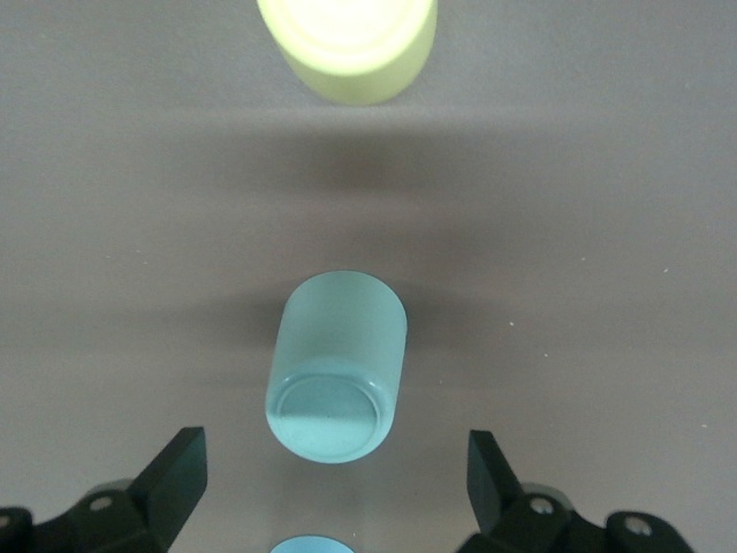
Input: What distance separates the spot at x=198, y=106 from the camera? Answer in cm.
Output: about 22.5 cm
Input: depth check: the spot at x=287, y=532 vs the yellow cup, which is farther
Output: the spot at x=287, y=532
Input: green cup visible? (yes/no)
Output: yes
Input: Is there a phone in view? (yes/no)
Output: no
